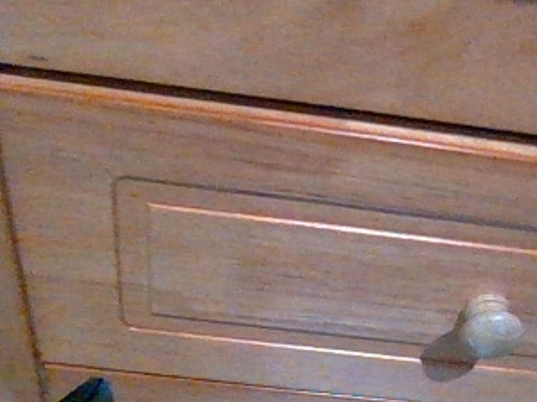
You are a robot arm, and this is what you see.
**Question:** What width must the gripper clear to close on the round knob at <489, 331> in metres? Return JSON.
**Answer:** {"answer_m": 0.022}

**Question:** Tell me the distance from the camera to the round knob at <489, 331>. Give it in metres. Return JSON.
**Answer:** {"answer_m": 0.275}

